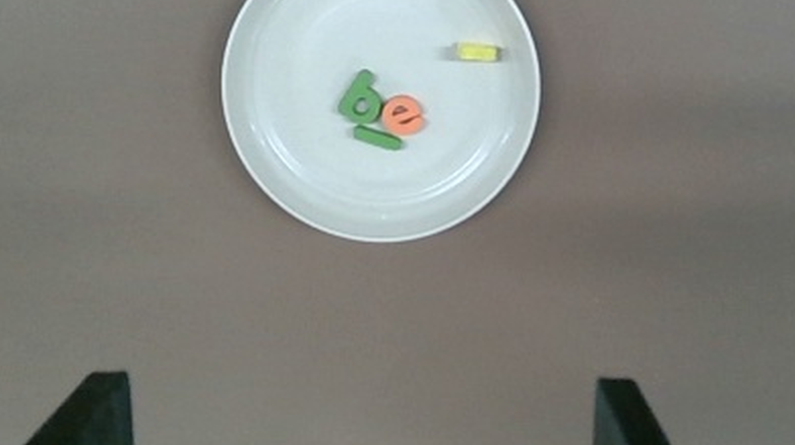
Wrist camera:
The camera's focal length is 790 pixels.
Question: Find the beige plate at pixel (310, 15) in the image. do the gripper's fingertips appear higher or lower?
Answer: lower

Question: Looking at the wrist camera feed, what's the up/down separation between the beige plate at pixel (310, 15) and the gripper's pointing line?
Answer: up 80 mm

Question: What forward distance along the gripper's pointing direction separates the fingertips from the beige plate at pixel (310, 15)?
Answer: approx. 343 mm

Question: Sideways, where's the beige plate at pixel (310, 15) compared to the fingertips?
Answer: left 56 mm

